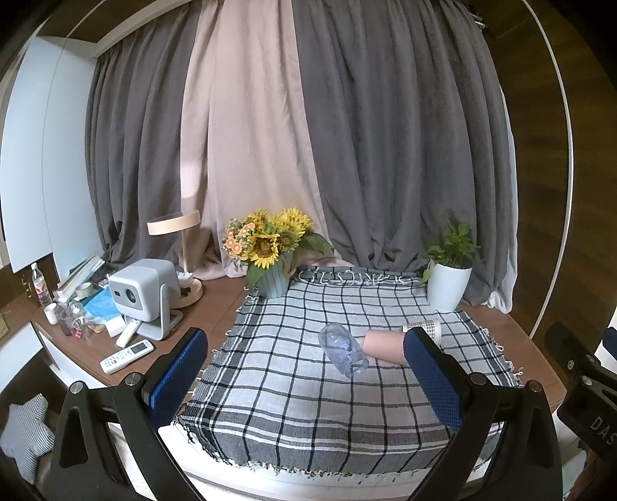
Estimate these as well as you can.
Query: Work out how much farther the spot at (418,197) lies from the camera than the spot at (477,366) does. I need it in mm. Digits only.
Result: 254
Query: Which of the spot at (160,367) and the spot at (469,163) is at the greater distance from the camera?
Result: spot at (469,163)
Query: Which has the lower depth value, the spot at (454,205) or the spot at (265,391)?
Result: spot at (265,391)
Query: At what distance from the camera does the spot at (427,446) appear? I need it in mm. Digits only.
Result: 271
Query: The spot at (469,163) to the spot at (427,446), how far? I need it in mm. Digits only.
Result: 747
